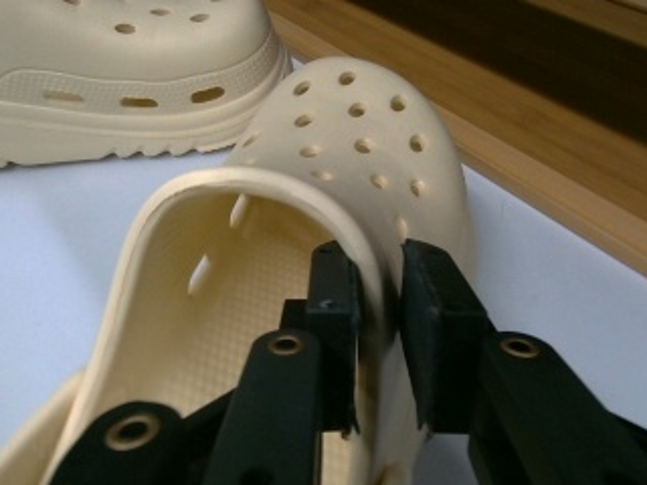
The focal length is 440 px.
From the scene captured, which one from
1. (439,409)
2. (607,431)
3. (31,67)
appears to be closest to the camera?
(607,431)

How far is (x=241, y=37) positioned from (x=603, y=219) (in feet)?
0.644

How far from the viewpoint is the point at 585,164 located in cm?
22.7

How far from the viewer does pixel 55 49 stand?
0.681 feet

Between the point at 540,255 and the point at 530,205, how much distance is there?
0.031m

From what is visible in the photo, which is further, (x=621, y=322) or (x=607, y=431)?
(x=621, y=322)

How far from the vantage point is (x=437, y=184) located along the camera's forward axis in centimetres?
14.0

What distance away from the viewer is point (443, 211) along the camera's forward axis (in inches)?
5.35

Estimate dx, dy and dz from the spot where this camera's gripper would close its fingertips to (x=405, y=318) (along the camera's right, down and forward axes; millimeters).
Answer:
(5, 9, -23)

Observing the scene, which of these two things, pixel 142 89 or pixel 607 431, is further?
pixel 142 89

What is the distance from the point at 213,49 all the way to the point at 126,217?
0.096 m

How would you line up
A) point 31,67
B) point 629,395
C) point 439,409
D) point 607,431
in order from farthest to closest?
1. point 31,67
2. point 629,395
3. point 439,409
4. point 607,431

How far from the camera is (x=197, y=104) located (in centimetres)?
23.2

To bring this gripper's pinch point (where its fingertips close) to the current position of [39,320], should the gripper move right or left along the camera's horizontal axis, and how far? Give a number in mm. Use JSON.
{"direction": "left", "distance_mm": 136}

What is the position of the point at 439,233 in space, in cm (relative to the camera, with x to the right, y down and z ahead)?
(3.5, -0.3, 13.0)

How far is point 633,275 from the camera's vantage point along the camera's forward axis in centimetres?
19.2

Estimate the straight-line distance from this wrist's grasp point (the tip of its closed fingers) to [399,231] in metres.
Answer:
0.013

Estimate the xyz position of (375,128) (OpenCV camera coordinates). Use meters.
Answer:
(0.018, -0.038, 0.148)

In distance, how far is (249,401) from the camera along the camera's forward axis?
0.186 feet

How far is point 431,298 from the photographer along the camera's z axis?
0.075 metres

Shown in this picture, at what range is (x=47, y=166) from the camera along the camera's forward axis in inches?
10.08

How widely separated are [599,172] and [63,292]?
0.270 m

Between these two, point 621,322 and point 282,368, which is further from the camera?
point 621,322

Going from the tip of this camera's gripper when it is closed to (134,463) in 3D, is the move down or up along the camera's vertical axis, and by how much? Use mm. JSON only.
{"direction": "down", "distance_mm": 19}

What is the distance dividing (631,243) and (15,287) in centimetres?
28.4

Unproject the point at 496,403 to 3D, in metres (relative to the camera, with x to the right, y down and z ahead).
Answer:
(0.024, 0.022, 0.060)

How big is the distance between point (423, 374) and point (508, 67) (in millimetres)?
266
